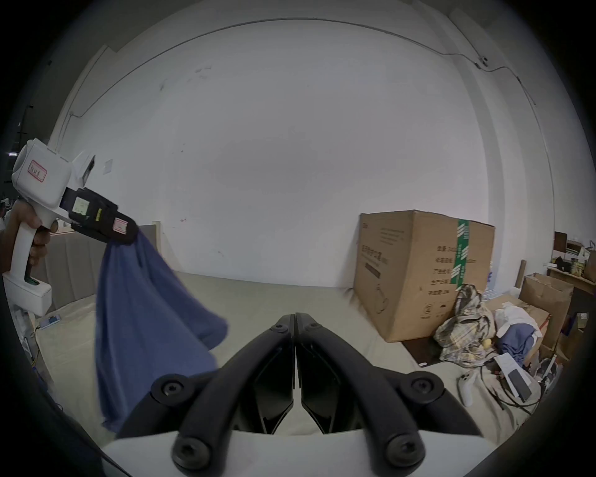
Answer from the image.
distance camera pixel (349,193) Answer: Its depth is about 106.2 centimeters.
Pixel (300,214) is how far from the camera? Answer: It's about 109.7 centimeters away.
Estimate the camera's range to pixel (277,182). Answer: Maybe 108.3 centimeters.
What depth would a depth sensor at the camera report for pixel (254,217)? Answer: Its depth is about 111.8 centimeters.
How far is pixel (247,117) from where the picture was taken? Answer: About 104.2 centimeters from the camera.
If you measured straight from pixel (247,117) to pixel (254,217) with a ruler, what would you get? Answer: Straight line: 73.9 centimeters.
